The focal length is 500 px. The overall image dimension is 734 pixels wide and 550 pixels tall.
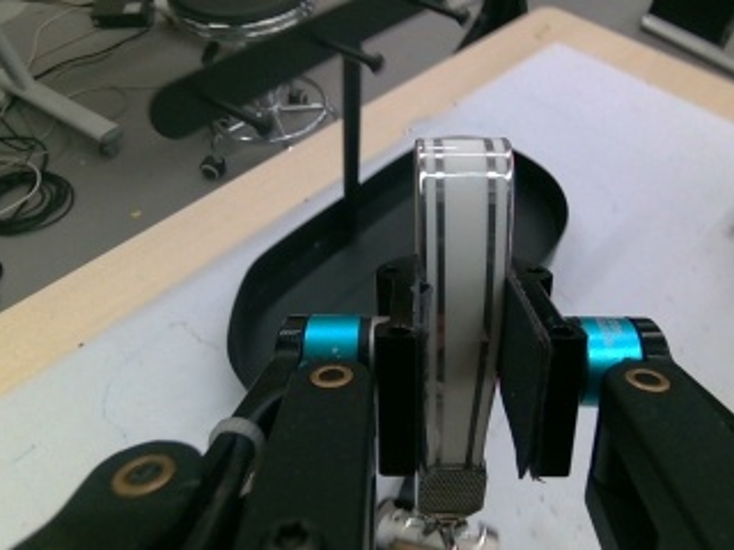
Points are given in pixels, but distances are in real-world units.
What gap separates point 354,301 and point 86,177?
1.314m

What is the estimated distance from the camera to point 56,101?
4.949ft

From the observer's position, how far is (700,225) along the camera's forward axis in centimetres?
41.1

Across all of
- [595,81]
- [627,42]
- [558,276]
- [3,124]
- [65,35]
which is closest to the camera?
[558,276]

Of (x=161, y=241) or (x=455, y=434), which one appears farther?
(x=161, y=241)

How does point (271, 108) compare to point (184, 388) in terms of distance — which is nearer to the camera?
point (184, 388)

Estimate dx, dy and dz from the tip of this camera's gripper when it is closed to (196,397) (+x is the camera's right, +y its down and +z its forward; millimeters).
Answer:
(-129, 72, 219)

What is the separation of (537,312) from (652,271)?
1.186ft

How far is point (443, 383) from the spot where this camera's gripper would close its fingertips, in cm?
1.8

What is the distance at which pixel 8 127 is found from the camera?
1.532m

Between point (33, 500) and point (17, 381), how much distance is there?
0.100 meters

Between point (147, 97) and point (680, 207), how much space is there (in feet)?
5.353

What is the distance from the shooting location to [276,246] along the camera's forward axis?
1.210 ft

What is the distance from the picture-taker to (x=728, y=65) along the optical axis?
1682 millimetres

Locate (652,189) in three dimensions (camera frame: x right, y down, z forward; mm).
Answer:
(265, -80, 439)

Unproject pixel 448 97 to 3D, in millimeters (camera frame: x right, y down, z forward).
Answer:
(92, -199, 552)

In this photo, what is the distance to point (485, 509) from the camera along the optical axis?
11.11 inches

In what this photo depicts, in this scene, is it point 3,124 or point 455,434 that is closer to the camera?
point 455,434

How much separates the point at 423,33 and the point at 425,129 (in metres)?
1.611

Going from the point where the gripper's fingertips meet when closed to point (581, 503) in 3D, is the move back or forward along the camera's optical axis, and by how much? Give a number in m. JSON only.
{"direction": "forward", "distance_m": 0.169}

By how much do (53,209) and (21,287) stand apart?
9.39 inches

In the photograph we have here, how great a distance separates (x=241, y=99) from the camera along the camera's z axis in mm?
230

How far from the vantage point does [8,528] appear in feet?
0.949

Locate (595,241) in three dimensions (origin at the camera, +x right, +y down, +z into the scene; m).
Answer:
(0.192, -0.028, 0.403)

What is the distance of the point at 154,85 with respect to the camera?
5.499 ft

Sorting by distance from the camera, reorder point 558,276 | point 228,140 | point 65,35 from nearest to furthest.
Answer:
point 558,276
point 228,140
point 65,35

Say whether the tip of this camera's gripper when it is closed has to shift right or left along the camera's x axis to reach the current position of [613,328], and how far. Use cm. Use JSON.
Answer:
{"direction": "right", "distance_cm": 2.2}
